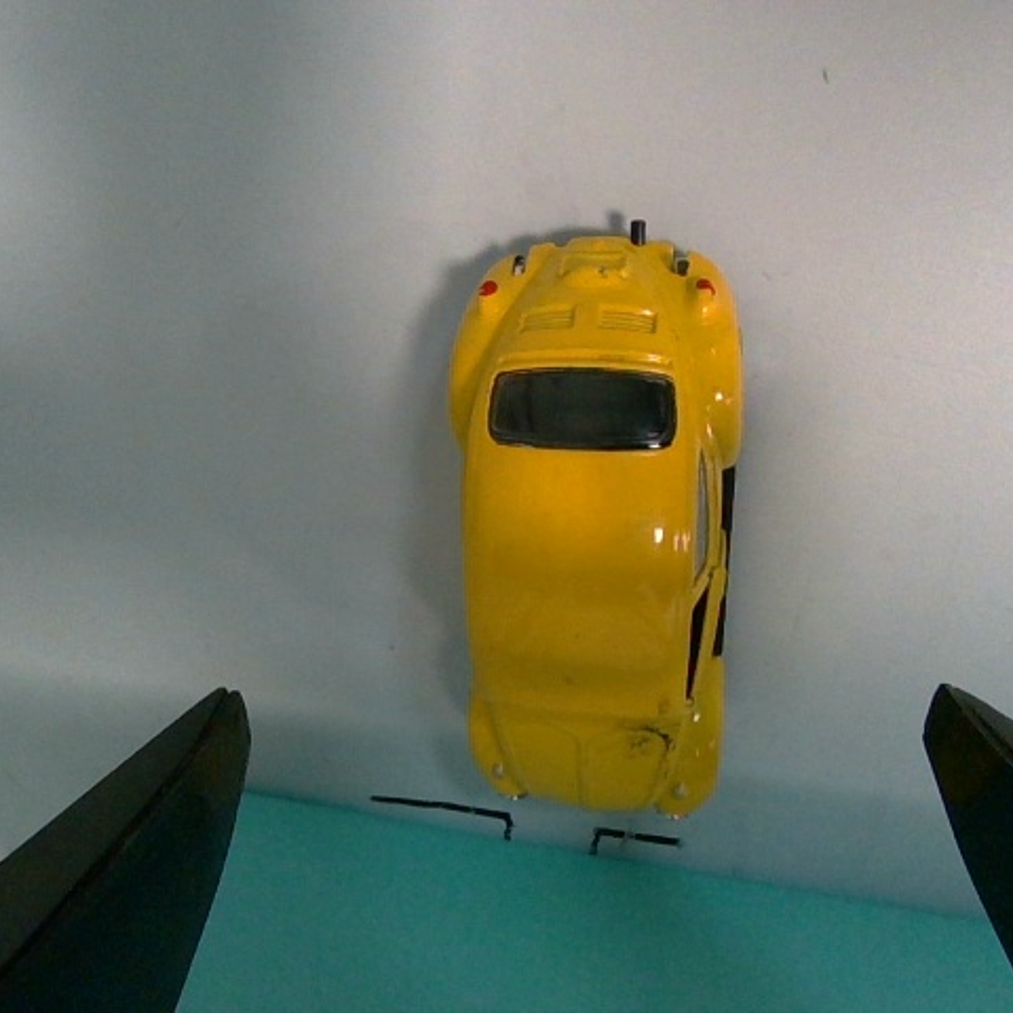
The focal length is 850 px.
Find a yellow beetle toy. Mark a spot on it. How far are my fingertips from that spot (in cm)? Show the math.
Where the fingertips would meet: at (571, 696), depth ≈ 10.2 cm
Yellow beetle toy: at (602, 530), depth ≈ 11.1 cm
Ahead = object depth - fingertip depth = 11.1 - 10.2 = 0.9 cm
Right of the fingertips ≈ 0.5 cm
Down from the fingertips ≈ -2.0 cm
Distance = √(ahead² + right² + down²) = √(0.9² + 0.5² + (-2.0)²) = 2.2 cm
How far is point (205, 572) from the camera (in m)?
0.18
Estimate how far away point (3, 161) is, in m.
0.15
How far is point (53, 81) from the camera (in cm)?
14.2
